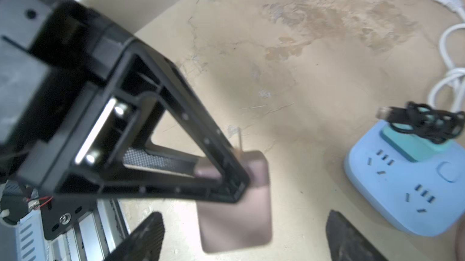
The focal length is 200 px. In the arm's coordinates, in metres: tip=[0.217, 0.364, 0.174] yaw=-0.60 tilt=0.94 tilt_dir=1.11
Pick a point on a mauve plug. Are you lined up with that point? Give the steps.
Mauve plug: at (234, 214)
Spot straight below the gripper: (249, 225)
Gap right in the image ≈ -0.008 m
Gap up in the image ≈ 0.006 m
Image right, in the arm's axes = (cos(yaw), sin(yaw)) = (cos(-0.60), sin(-0.60)) = (0.825, -0.565)
Image up, in the arm's axes = (-sin(yaw), cos(yaw)) = (0.565, 0.825)
Move = gap right × image right + gap up × image up = -0.008 × (0.825, -0.565) + 0.006 × (0.565, 0.825) = (-0.003, 0.009) m
Goal = tip + move = (0.217, 0.364) + (-0.003, 0.009) = (0.214, 0.373) m
Length of the move = √((-0.003)² + 0.009²) = 0.009 m
Lined up (within 0.02 m)? 0.009 < 0.02, so yes
